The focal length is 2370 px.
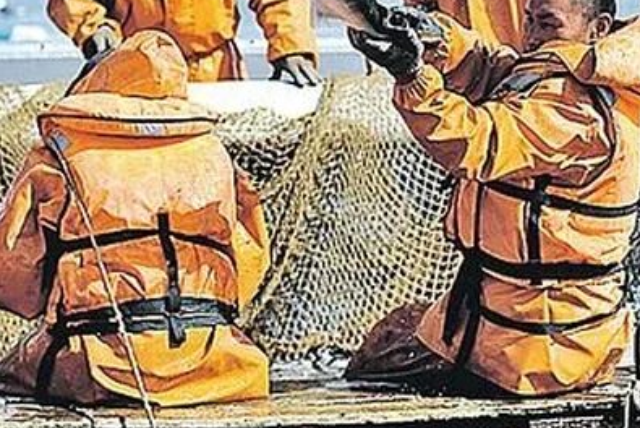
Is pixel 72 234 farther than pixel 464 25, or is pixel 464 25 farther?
pixel 464 25

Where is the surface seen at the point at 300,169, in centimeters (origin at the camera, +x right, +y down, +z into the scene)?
(-8, -19, 1024)

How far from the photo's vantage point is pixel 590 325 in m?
7.50

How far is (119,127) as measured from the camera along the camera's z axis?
7.13 m

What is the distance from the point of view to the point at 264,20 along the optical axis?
10.3 meters

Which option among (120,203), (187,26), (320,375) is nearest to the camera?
(120,203)

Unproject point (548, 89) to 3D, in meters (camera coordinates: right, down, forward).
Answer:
(0.69, -0.38, 7.18)

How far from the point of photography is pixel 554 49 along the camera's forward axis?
726 centimetres

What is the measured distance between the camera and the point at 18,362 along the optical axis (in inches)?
296

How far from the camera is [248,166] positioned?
10.4 m

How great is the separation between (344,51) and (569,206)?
27.1 feet

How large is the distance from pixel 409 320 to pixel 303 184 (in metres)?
2.17

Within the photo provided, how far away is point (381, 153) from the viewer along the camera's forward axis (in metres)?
10.3

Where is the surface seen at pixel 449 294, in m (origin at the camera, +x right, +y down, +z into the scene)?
(0.42, 0.26, 7.69)

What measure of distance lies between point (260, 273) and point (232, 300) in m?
0.22

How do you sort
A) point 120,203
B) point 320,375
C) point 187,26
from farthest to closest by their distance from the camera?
point 187,26 → point 320,375 → point 120,203

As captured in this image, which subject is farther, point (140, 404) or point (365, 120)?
point (365, 120)

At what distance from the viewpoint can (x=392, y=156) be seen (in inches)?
408

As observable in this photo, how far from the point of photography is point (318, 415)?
7.21m

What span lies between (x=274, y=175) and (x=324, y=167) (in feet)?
0.75

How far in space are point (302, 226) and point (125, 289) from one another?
317 cm

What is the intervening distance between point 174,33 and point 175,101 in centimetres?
286

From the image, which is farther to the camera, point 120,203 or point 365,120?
point 365,120
